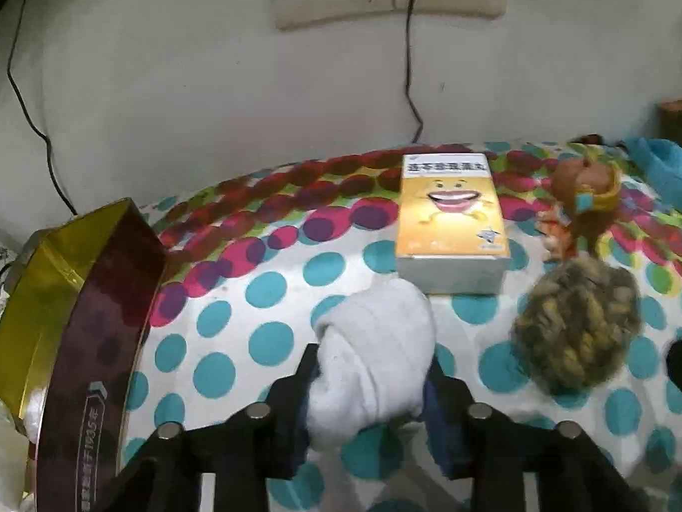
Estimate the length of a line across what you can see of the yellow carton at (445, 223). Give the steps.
True size ~ 5.0 cm
Edges: (398, 223), (503, 223)
Apparent size = 503 - 398 = 105 px
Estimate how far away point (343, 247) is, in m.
0.176
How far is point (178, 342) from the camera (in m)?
0.146
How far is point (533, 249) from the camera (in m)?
0.159
